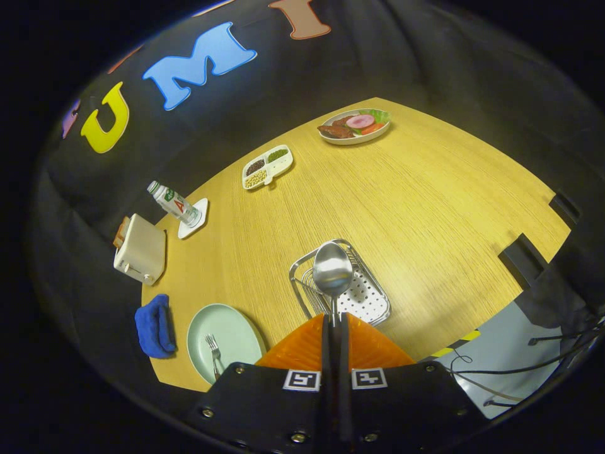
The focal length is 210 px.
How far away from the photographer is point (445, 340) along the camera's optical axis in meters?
0.167

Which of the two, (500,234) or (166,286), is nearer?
(500,234)

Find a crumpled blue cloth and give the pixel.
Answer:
[154, 325]

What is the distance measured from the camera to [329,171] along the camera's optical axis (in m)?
0.474

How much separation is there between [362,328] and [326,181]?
0.392 metres

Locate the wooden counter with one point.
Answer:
[420, 188]

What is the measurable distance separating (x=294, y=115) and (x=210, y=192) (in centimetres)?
48.6

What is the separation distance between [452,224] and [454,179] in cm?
11.8

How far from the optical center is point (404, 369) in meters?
0.058

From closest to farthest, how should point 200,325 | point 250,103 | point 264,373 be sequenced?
point 264,373 → point 200,325 → point 250,103

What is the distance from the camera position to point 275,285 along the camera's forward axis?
34.3cm

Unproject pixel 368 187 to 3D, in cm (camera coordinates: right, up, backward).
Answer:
(12.7, 8.9, -38.0)

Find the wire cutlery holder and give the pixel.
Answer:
[369, 299]

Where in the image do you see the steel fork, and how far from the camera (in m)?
[214, 352], 0.304 m

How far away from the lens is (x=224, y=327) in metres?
0.329

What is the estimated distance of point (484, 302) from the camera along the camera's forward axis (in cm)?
16.5

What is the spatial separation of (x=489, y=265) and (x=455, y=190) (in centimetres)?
16.5

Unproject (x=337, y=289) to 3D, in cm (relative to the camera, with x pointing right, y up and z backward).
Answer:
(2.5, -5.3, -14.4)

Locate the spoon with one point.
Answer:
(333, 270)

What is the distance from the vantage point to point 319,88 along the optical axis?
0.657m

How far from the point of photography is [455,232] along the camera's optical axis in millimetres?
242

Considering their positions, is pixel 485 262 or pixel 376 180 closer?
pixel 485 262
